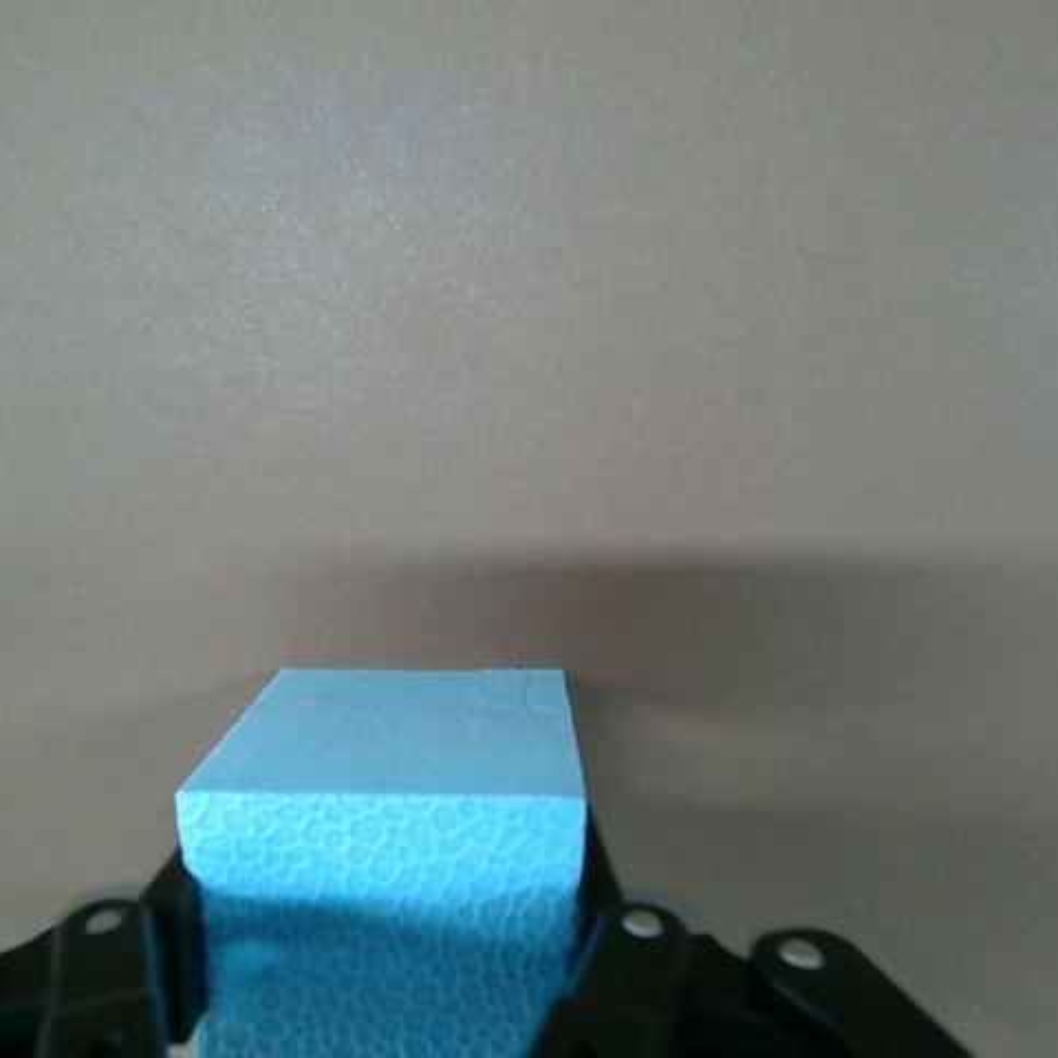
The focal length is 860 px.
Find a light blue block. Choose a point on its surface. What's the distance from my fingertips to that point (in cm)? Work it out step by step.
Where the fingertips would meet: pixel (405, 843), depth ≈ 16.4 cm
Light blue block: pixel (380, 827), depth ≈ 12.5 cm
Forward = object depth - fingertip depth = 12.5 - 16.4 = -3.9 cm
Right of the fingertips ≈ -0.1 cm
Down from the fingertips ≈ -1.6 cm
Total distance = sqrt(forward^2 + right^2 + down^2) = sqrt((-3.9)^2 + (-0.1)^2 + (-1.6)^2) = 4.2 cm
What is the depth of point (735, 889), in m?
0.180
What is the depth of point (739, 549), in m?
0.171
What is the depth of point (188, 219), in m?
0.171
